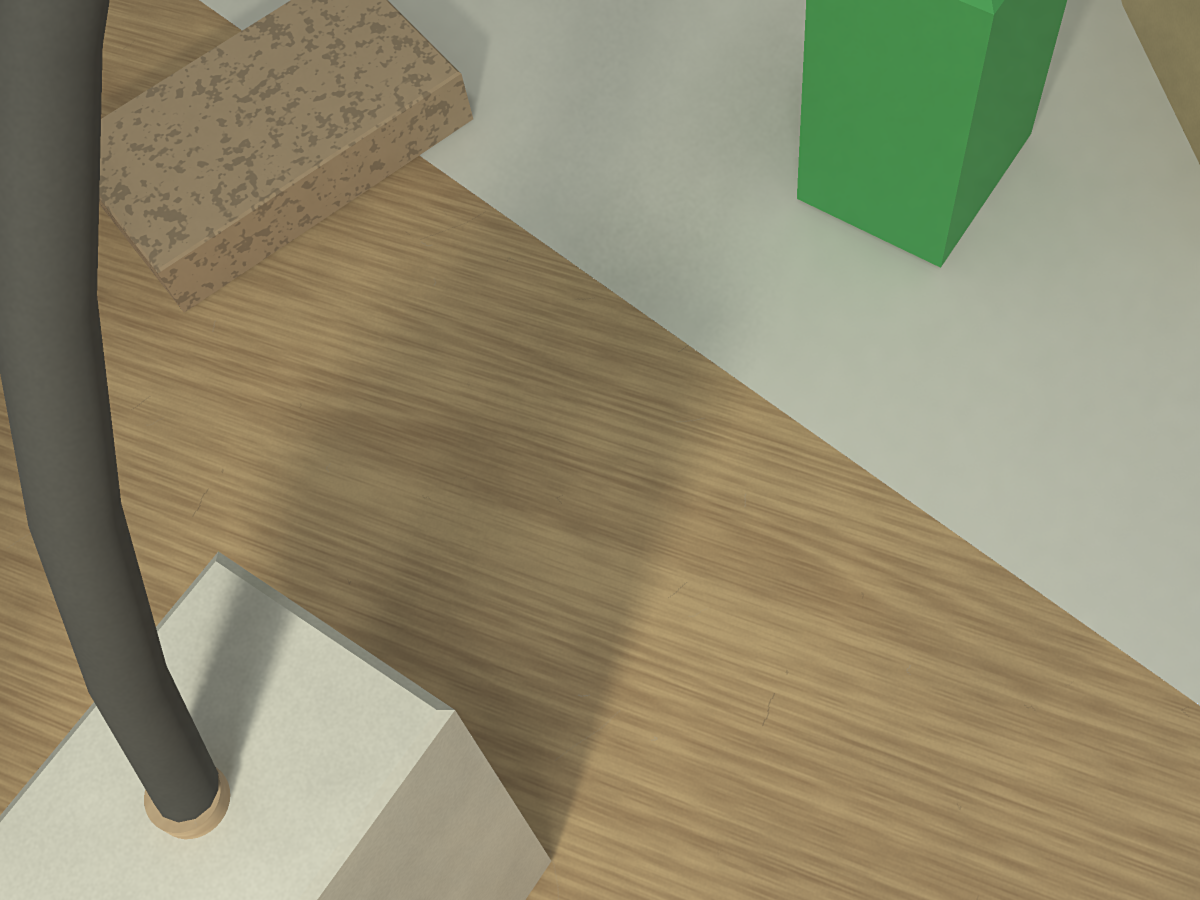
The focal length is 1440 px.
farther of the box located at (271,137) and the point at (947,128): the box located at (271,137)
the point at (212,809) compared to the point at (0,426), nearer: the point at (212,809)
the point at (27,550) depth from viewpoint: 0.428 metres
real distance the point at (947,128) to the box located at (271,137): 0.210 metres
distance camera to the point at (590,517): 0.415 metres
